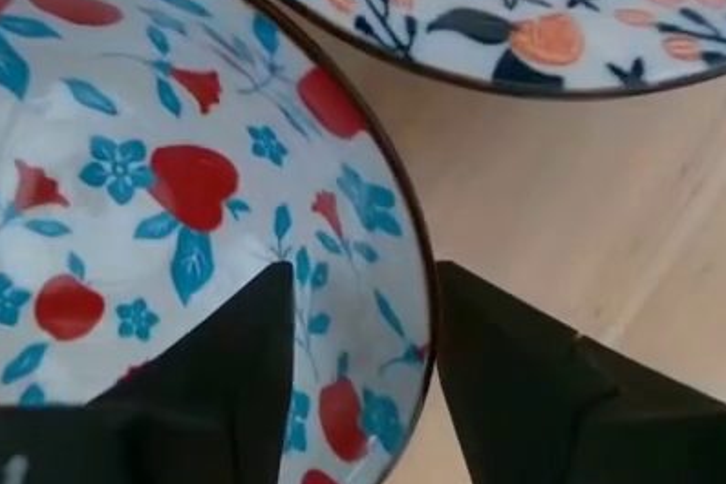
Is the floral mini bowl located at (44, 132) leftward or rightward of the gripper?
A) left B) right
A

How far forward until the jaws are level with the floral mini bowl located at (44, 132)?
A) 3.6 centimetres B) 1.9 centimetres
B

How far up or down in the gripper frame must the TCP shift to be aligned with the floral mini bowl located at (44, 132)?
A) down: 2.6 centimetres B) up: 2.6 centimetres
B

